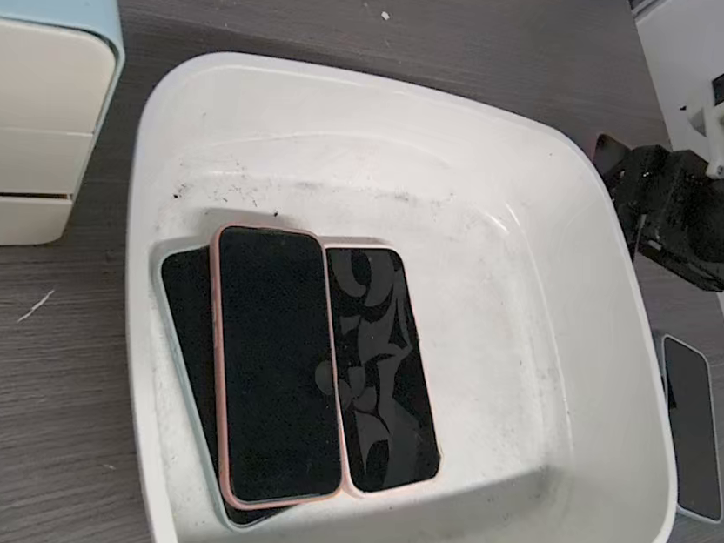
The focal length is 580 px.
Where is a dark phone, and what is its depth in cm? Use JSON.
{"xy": [393, 457], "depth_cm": 36.1}
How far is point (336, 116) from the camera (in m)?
0.361
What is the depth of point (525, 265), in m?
0.461
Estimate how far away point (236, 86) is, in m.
0.314
